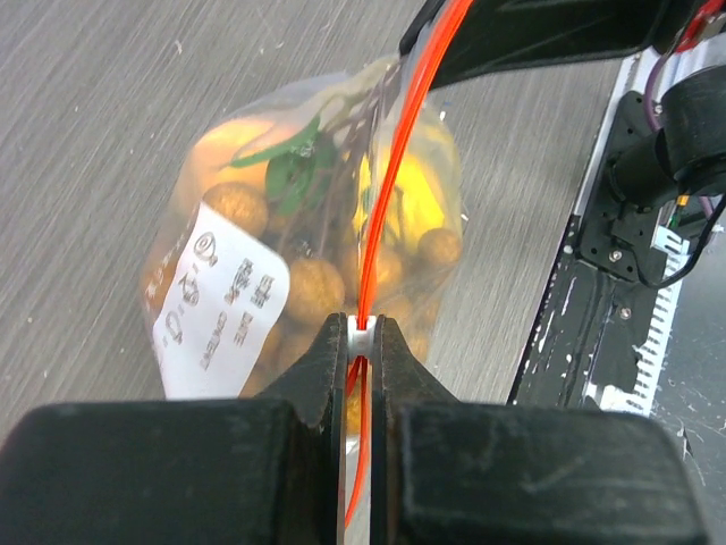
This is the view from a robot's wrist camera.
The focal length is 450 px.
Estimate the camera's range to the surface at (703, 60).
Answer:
49.9 cm
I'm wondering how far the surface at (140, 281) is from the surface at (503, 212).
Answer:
32.2 cm
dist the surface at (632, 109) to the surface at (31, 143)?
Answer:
56.4 cm
